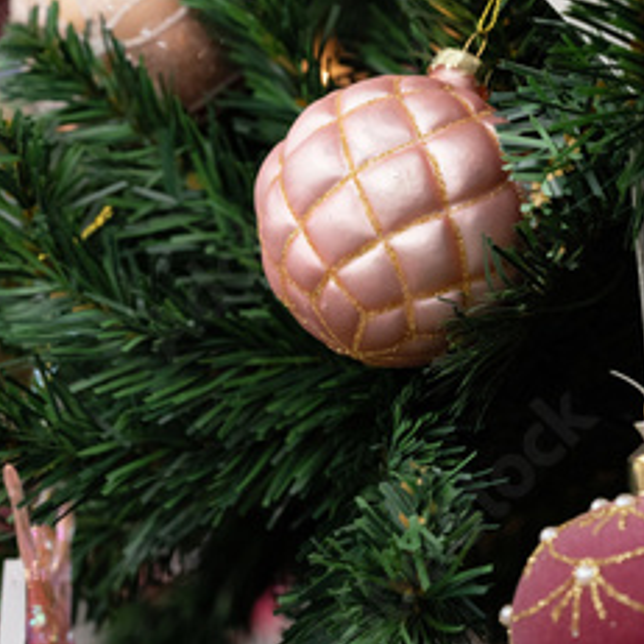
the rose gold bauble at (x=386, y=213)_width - 0.083 m
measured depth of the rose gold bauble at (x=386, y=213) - 0.582 m
